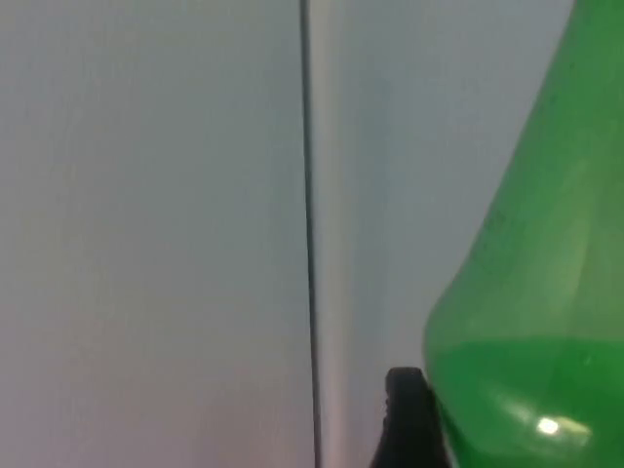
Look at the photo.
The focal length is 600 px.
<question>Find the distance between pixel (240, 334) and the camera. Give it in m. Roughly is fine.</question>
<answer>Its depth is about 0.22 m.</answer>
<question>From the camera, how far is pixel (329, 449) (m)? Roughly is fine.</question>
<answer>0.25 m.</answer>
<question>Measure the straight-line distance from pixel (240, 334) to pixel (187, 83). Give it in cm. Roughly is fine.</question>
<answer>Roughly 9 cm.</answer>
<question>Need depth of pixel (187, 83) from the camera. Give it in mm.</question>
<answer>188 mm or so.</answer>
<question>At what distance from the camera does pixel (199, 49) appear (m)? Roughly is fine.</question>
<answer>It's 0.19 m away.</answer>
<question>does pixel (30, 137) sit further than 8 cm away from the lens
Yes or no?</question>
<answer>yes</answer>
